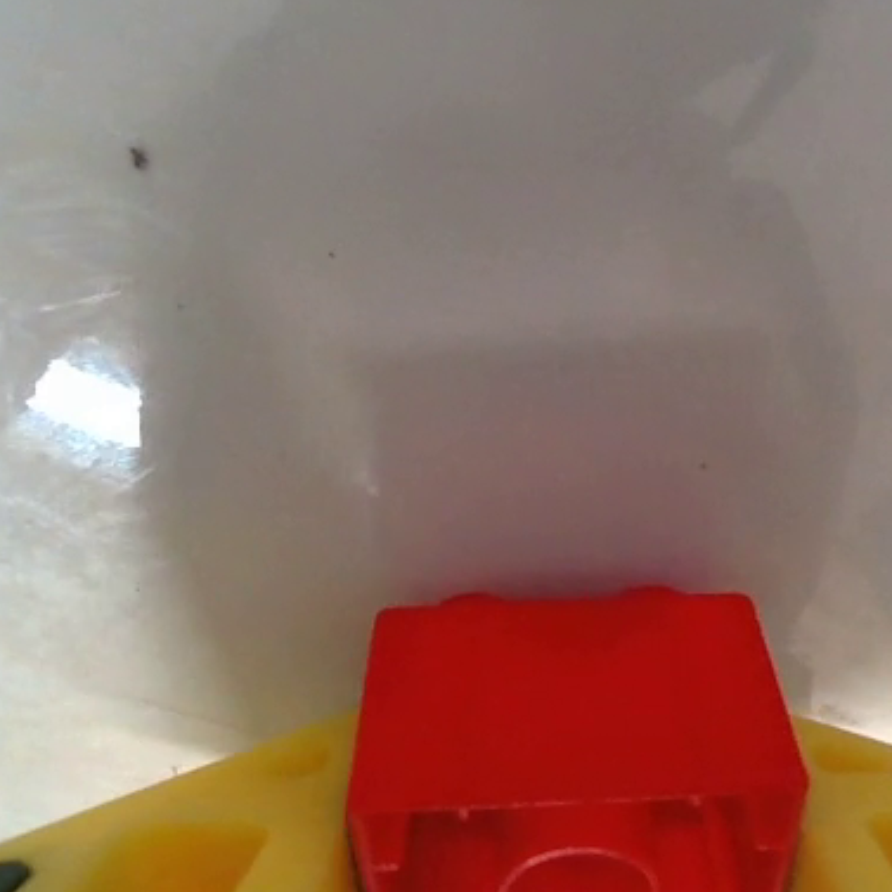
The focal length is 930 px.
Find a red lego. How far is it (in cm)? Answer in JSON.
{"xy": [580, 779], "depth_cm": 6.6}
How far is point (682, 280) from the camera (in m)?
0.07
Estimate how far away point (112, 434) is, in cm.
7.0
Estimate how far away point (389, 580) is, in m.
0.08
